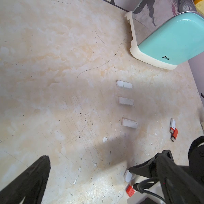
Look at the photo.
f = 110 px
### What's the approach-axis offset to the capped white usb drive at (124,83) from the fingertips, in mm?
The capped white usb drive at (124,83): 266 mm.

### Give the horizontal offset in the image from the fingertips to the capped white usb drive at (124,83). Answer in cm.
7 cm to the right, more or less.

